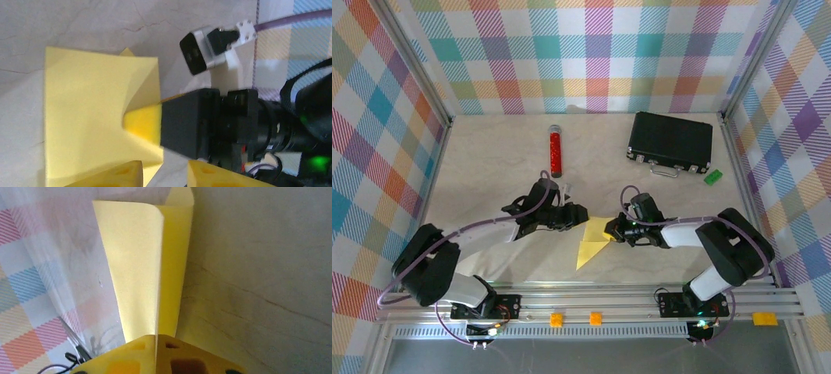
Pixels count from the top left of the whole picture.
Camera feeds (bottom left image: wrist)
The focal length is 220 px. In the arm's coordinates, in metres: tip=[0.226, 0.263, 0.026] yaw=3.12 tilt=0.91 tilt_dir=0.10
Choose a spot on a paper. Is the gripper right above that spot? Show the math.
Paper: pixel (138, 268)
Spot straight below the gripper: (182, 329)
Gap right in the image ≈ -0.027 m
Gap up in the image ≈ 0.021 m
Image right, in the arm's axes = (cos(yaw), sin(yaw)) = (cos(3.12), sin(3.12)) = (-1.000, 0.022)
Image up, in the arm's axes = (-sin(yaw), cos(yaw)) = (-0.022, -1.000)
Move = gap right × image right + gap up × image up = -0.027 × (-1.000, 0.022) + 0.021 × (-0.022, -1.000) = (0.027, -0.022) m
New position = tip + move = (0.226, 0.263) + (0.027, -0.022) = (0.253, 0.241) m
Distance to move = √(0.027² + (-0.022)²) = 0.035 m
Lined up (within 0.02 m)? 0.035 ≥ 0.02, so no
